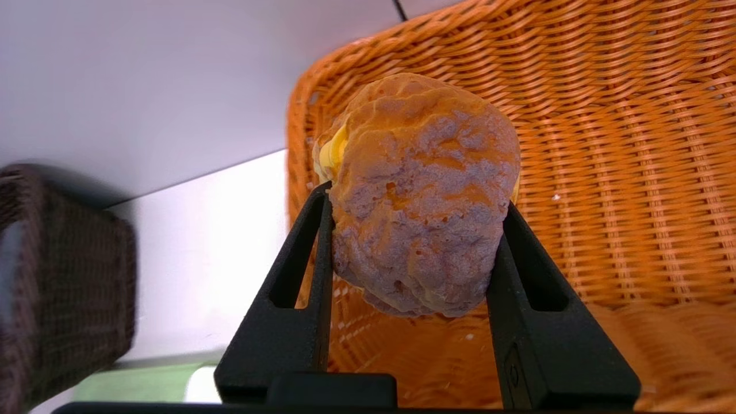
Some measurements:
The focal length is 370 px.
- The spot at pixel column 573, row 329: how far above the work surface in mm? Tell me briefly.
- Its height is 163 mm.
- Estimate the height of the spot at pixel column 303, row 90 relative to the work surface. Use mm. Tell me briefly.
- Its height is 99 mm.
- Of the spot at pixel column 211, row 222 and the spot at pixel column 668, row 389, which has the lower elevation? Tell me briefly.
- It's the spot at pixel column 211, row 222.
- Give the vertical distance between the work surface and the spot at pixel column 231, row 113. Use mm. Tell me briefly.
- It's 74 mm up.
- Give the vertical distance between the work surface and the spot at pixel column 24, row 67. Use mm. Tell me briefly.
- It's 168 mm up.
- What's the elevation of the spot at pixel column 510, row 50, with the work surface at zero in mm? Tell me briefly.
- It's 71 mm up.
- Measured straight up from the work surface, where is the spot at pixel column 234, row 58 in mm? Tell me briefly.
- Its height is 117 mm.
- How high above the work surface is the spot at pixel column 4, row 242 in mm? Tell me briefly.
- Its height is 84 mm.
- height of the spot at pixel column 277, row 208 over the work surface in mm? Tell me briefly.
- It's 0 mm up.
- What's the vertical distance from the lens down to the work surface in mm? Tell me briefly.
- It's 256 mm up.
